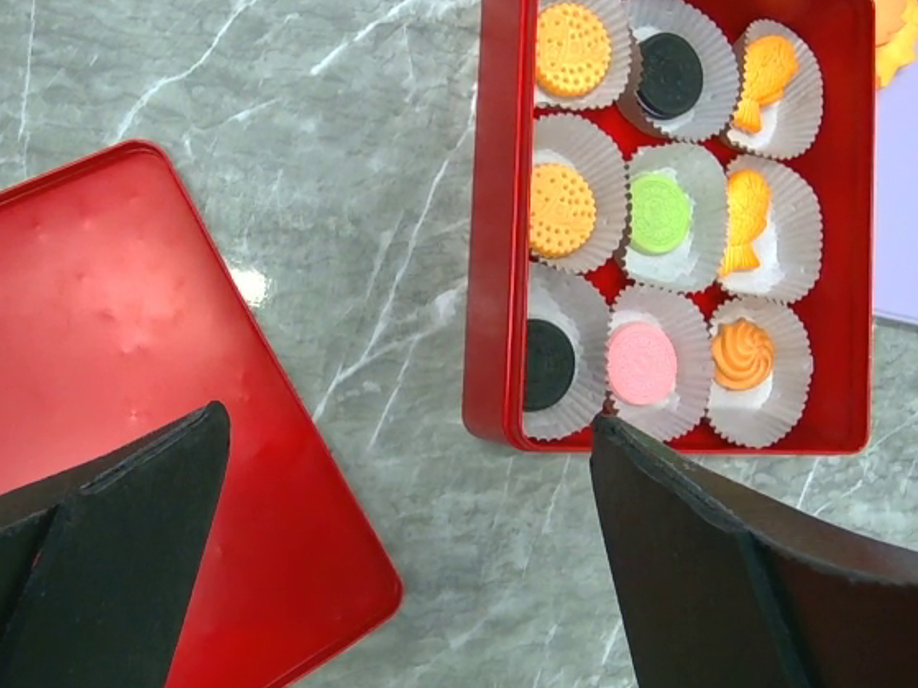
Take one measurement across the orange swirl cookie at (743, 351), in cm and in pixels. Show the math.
Physical size: about 4.0 cm
Edges: (743, 319), (743, 389)
Apparent size = 389 - 319 = 70 px
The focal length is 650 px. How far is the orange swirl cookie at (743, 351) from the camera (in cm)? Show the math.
Distance from the camera = focal length * physical size / apparent size = 650 * 4.0 / 70 = 37.1 cm
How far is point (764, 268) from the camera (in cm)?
37.9
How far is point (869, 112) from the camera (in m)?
0.338
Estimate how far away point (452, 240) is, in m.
0.330
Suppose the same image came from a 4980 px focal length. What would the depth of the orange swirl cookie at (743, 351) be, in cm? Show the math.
Distance from the camera = focal length * physical size / apparent size = 4980 * 4.0 / 70 = 284.6 cm
